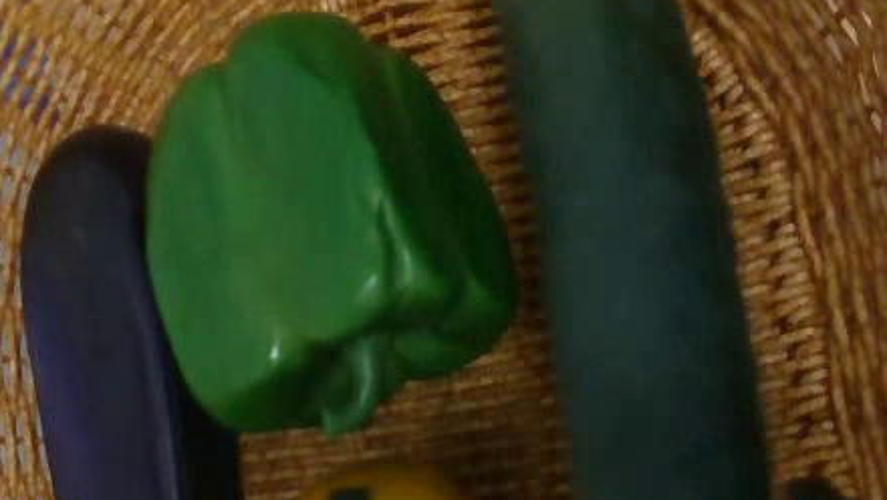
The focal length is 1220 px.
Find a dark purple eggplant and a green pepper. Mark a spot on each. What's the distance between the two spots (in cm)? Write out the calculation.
Dark purple eggplant: pixel (107, 422), depth ≈ 27.4 cm
Green pepper: pixel (321, 218), depth ≈ 23.5 cm
Difference across the image ≈ 6.4 cm
Depth difference = 27.4 − 23.5 = 3.9 cm
Distance = √(difference across the image² + depth difference²) = √(6.4² + 3.9²) = 7.5 cm
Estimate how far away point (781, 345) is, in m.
0.254
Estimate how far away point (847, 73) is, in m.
0.233
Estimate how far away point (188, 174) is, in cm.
25.3
